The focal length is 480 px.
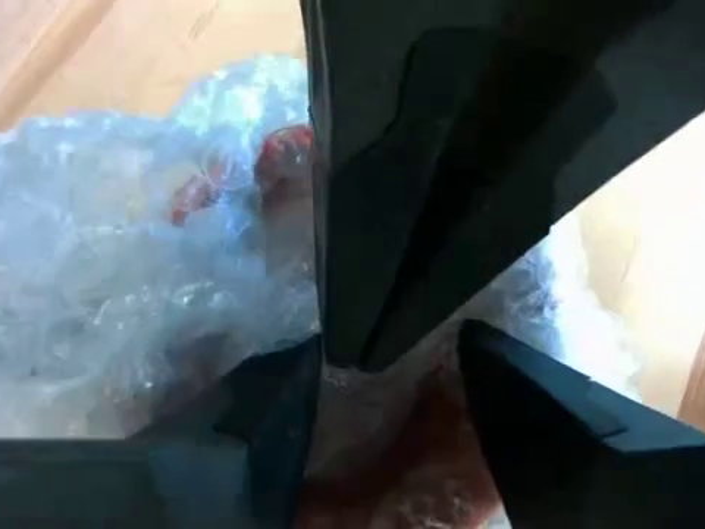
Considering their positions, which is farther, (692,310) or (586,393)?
(692,310)

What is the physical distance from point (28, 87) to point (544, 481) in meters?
0.241

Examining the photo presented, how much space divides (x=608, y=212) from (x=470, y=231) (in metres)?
0.202

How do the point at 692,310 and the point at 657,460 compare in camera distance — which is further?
the point at 692,310

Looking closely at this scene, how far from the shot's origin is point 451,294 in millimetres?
72

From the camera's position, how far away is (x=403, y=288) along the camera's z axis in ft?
0.234

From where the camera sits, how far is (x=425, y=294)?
7.2 cm

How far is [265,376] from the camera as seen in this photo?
7.4 centimetres

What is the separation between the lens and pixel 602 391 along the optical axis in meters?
0.072

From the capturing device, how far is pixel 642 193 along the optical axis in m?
0.236

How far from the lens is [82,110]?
0.205 m

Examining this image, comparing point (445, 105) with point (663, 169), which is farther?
point (663, 169)

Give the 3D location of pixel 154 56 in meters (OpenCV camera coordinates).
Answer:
(-0.089, -0.094, 0.215)

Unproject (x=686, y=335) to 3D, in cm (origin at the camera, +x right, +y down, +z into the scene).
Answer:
(16.0, 3.4, 22.3)

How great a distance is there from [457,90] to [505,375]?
5.2 centimetres

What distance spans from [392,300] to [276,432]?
0.026 metres

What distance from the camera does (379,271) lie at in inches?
2.69

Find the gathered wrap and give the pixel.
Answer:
[389, 397]
